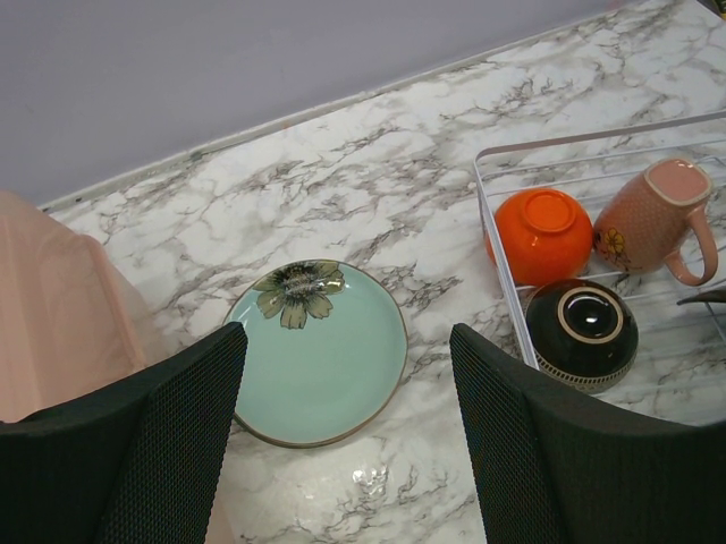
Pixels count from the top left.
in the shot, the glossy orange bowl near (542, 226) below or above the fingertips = above
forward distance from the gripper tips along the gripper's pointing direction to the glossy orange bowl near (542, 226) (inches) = 9.3
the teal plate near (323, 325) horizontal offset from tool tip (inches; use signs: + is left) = 1.5
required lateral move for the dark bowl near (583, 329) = right
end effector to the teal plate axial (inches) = 7.3
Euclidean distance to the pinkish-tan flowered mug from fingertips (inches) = 14.7
